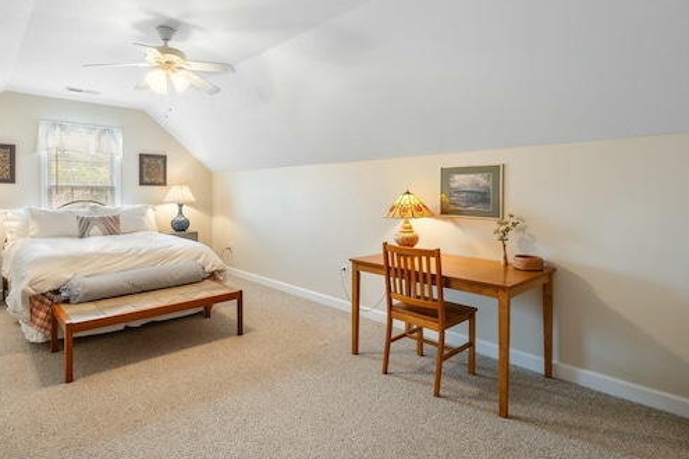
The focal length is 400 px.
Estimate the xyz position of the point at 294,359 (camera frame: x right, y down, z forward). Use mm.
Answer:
(-381, 967, 3041)

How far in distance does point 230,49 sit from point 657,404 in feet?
12.3

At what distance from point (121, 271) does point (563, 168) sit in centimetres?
348

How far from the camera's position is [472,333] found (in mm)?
2809

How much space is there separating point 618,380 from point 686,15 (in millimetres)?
2042

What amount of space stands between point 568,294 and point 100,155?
17.6 feet

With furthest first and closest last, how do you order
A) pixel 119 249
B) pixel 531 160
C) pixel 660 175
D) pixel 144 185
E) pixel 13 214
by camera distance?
1. pixel 144 185
2. pixel 13 214
3. pixel 119 249
4. pixel 531 160
5. pixel 660 175

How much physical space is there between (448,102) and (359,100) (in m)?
0.74

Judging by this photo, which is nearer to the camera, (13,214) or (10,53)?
(10,53)

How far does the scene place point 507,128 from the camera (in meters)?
2.84

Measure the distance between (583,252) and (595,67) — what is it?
115cm

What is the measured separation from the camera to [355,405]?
2434 millimetres

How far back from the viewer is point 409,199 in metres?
3.27

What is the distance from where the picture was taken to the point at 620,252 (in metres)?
2.56

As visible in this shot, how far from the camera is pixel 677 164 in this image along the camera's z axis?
233 cm

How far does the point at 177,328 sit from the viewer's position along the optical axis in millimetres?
3613

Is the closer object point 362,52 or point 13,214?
point 362,52

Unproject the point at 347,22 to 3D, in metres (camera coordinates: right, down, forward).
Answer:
(0.01, -1.38, 2.61)

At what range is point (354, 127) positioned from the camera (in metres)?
3.57

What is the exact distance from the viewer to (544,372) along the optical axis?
285 cm

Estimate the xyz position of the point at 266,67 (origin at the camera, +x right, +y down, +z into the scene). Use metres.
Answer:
(-0.68, -1.41, 3.39)

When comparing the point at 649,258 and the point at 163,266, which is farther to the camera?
the point at 163,266

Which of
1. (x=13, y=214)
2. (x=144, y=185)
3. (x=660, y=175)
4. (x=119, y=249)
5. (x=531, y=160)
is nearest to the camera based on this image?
(x=660, y=175)
